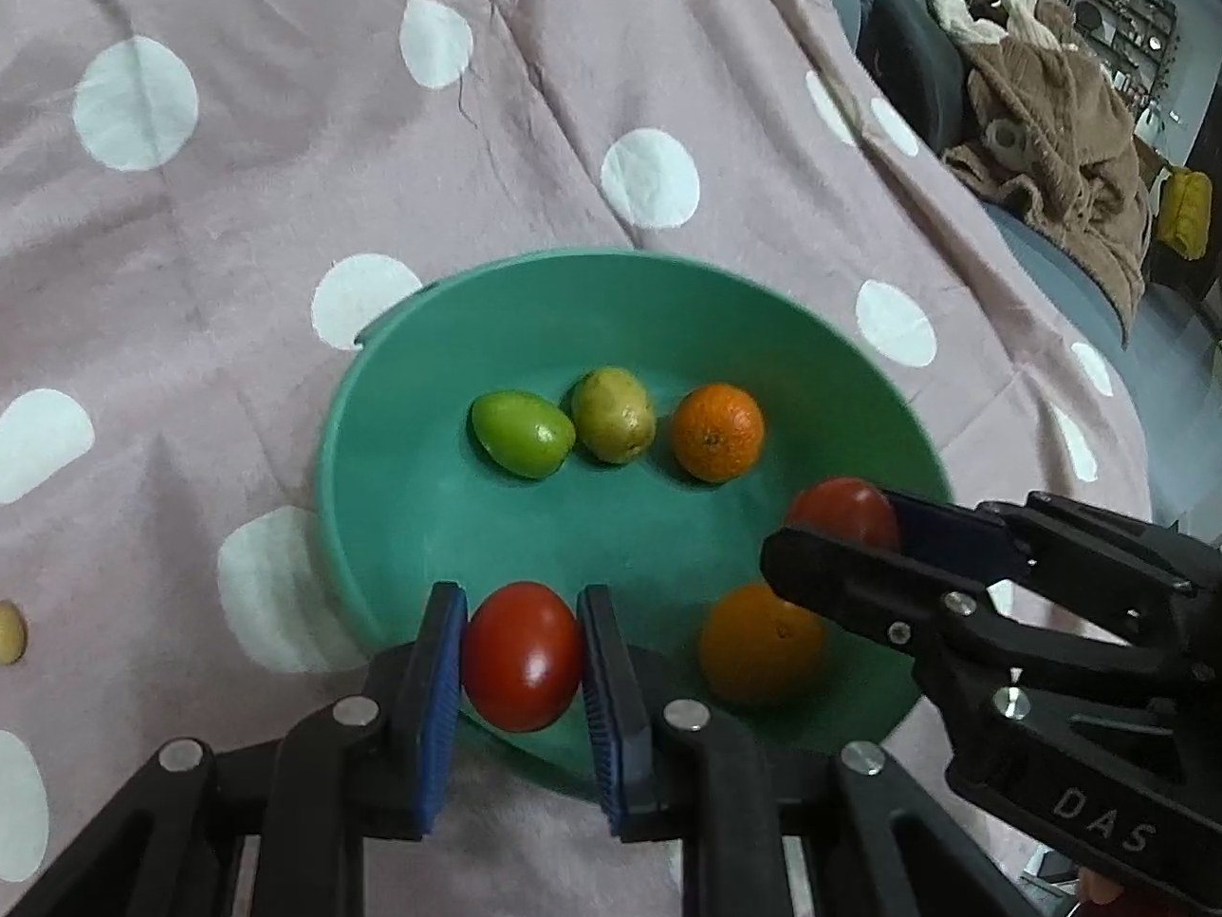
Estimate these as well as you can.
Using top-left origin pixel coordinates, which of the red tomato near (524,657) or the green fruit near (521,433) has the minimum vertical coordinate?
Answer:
the green fruit
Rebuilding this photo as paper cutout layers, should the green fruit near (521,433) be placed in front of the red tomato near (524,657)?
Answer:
no
